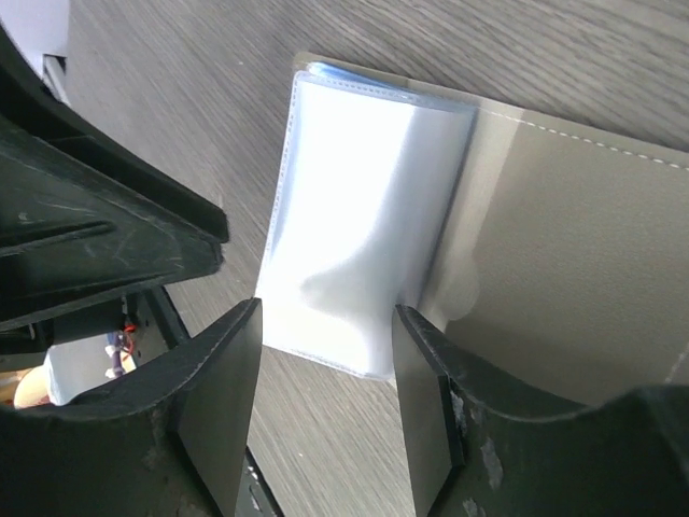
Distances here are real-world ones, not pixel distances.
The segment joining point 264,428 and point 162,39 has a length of 241mm.
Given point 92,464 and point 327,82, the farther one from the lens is point 327,82.
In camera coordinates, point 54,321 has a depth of 320mm.
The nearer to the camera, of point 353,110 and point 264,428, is point 353,110.
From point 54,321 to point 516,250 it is 317mm.
